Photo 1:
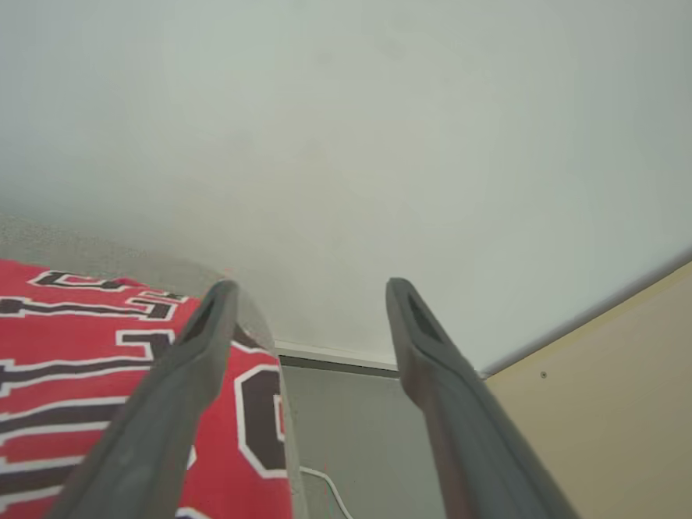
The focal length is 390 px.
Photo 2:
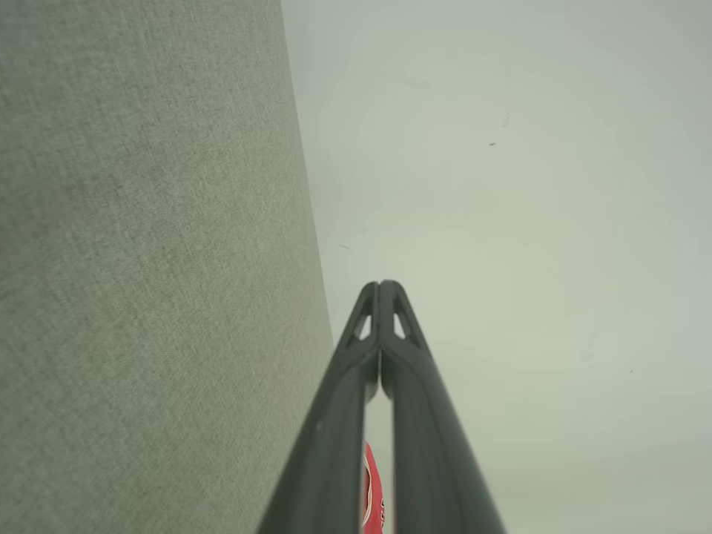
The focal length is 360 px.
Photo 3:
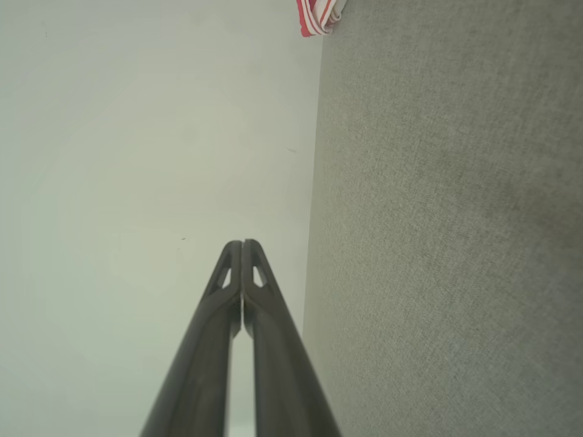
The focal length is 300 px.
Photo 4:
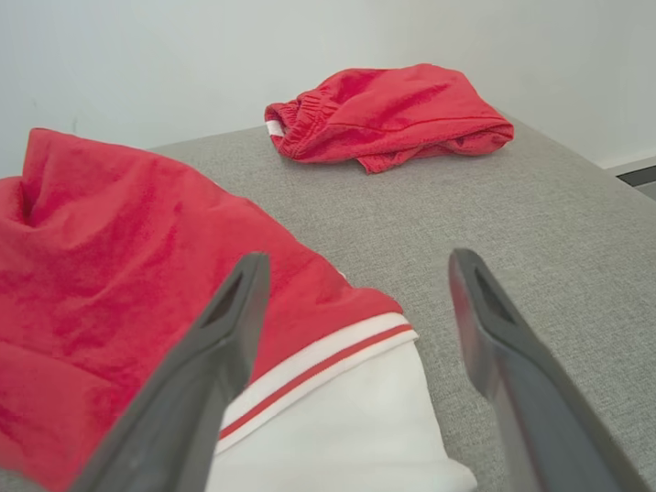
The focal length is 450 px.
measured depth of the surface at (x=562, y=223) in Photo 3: 0.12m
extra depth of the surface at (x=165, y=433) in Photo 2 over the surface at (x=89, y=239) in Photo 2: 0.04m
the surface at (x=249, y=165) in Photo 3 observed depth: 0.53m
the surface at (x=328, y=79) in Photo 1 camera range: 0.35m
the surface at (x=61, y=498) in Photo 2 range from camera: 0.14m
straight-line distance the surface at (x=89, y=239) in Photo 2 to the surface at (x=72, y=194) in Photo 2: 0.02m
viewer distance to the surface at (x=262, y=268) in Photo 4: 0.11m
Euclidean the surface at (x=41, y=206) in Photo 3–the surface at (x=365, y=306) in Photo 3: 0.53m
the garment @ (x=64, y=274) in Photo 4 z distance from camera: 0.24m
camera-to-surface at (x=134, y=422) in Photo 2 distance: 0.17m
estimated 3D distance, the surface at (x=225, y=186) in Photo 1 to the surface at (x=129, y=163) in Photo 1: 0.09m
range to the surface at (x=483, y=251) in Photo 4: 0.27m
